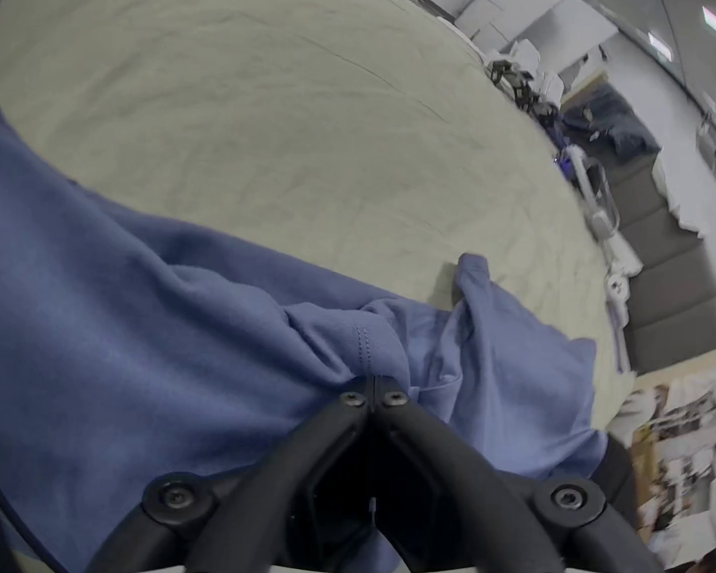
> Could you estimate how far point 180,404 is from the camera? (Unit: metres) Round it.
0.08
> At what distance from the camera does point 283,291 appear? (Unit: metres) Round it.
0.12
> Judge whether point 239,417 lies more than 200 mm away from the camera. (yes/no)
No
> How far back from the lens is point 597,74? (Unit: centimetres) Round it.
68
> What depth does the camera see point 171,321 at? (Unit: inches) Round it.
3
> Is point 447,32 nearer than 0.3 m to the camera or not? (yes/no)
No
